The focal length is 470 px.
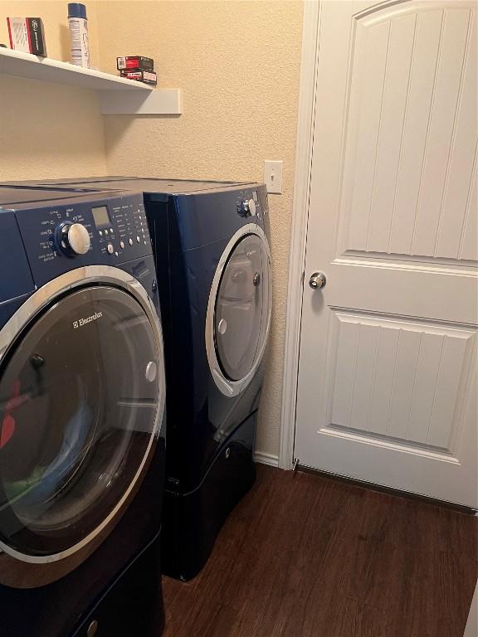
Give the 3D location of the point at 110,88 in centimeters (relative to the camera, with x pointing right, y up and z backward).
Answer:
(-51, 92, -187)

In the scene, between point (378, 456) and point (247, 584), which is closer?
point (247, 584)

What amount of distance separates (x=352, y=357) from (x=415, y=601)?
34.1 inches

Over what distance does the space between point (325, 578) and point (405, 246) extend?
1201 mm

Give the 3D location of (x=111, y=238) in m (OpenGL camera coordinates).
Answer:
(-0.26, 0.16, -0.94)

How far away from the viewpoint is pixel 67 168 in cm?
183

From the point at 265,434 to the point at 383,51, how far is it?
158 cm

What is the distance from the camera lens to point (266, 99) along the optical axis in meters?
1.71

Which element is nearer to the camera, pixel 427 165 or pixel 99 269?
pixel 99 269

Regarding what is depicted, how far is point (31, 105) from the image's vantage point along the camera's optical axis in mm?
1627

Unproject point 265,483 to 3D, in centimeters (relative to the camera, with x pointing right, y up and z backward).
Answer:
(12, -73, -206)

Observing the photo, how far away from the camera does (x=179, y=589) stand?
1553 millimetres

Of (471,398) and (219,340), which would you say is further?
(471,398)

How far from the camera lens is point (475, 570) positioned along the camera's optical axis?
5.41ft

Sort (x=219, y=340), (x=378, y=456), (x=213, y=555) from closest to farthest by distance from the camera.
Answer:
(x=219, y=340) < (x=213, y=555) < (x=378, y=456)

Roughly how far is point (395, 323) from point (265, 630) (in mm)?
1140

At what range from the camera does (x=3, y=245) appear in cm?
72

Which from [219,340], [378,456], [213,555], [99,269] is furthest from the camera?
[378,456]

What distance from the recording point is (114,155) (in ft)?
6.62

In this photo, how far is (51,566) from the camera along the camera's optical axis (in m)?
0.89

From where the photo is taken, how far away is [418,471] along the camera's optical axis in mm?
1953

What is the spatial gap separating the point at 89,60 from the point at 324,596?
196cm

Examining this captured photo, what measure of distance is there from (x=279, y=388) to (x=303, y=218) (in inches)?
29.3
